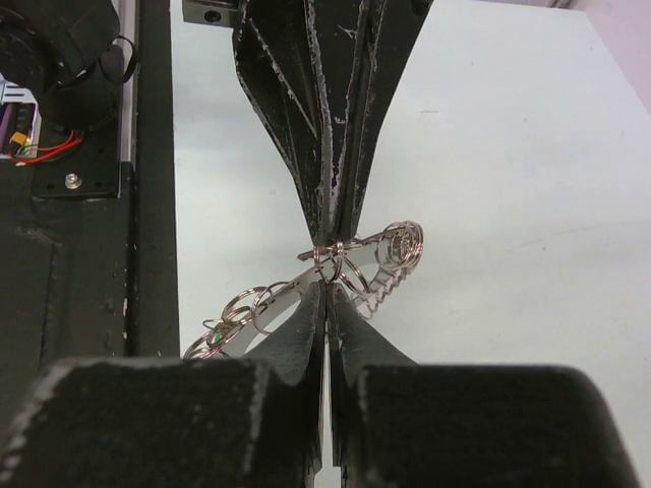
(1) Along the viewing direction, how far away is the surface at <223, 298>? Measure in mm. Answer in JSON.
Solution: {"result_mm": 364}
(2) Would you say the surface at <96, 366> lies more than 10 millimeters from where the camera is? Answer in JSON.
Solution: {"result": true}
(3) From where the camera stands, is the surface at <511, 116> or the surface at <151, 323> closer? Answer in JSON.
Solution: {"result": "surface at <151, 323>"}
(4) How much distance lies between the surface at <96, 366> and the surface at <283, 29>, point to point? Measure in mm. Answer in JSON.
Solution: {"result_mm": 128}
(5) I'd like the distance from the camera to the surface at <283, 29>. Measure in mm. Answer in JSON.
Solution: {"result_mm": 132}
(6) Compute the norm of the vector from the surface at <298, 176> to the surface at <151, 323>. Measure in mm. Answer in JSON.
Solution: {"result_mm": 263}
